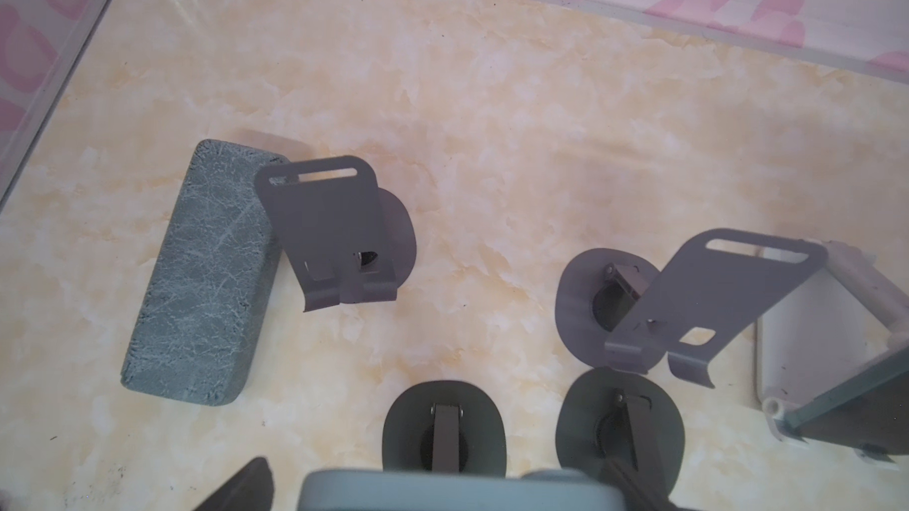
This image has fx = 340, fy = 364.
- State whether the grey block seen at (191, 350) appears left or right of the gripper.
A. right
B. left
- B.
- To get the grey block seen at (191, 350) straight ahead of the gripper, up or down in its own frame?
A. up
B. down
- B.
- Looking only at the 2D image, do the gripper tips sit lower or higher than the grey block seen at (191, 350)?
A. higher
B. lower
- B.
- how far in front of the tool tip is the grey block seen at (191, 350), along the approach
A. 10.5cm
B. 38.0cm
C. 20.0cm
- A.
